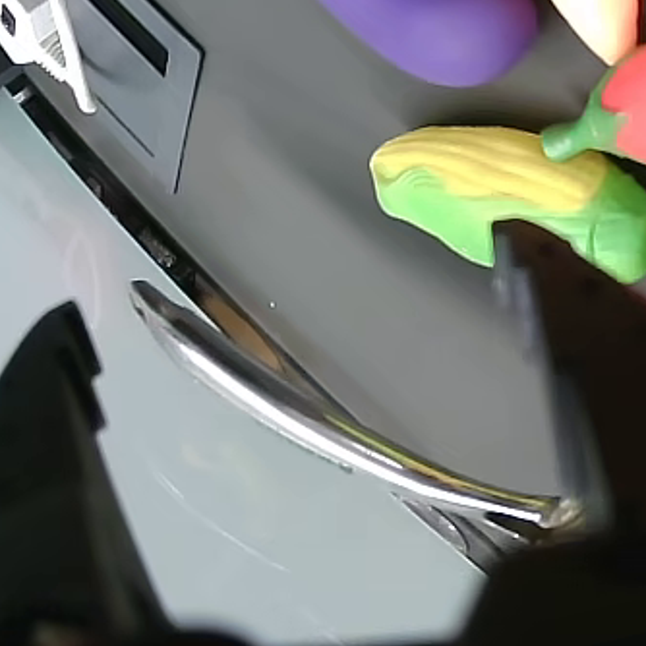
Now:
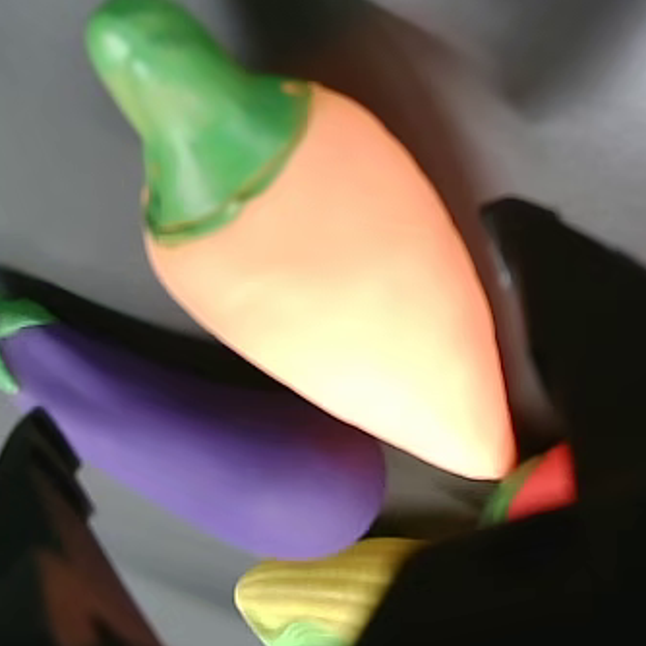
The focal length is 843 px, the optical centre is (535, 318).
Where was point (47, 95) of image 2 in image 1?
out of view
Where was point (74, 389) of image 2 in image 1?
out of view
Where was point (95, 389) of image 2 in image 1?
out of view
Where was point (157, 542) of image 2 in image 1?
[321, 127]
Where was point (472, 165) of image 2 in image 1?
out of view
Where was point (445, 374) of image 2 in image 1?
out of view
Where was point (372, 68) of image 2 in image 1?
out of view
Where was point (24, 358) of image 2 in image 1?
out of view
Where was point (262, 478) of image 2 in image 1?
out of view
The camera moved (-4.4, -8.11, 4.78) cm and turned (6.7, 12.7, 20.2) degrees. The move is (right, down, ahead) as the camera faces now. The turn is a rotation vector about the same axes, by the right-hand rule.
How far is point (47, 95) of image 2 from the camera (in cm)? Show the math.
Same point in image 1: out of view, so can't triangulate
Depth: about 15.1 cm
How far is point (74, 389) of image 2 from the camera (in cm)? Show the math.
Same point in image 1: out of view, so can't triangulate
Depth: about 18.4 cm
